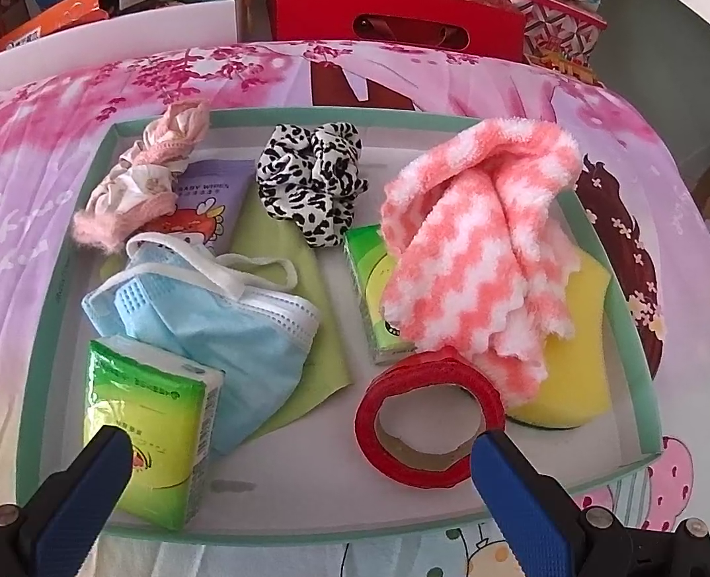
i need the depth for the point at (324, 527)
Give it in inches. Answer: Somewhere near 5.6 in.
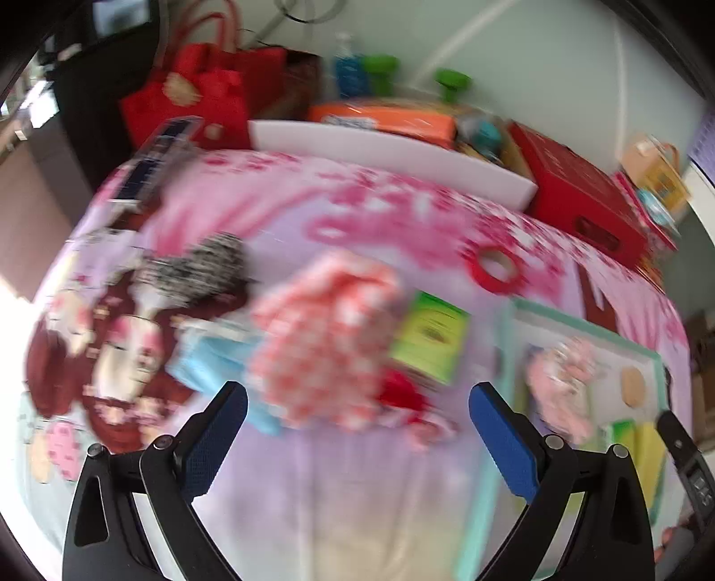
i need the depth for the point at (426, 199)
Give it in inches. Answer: Somewhere near 11.5 in.
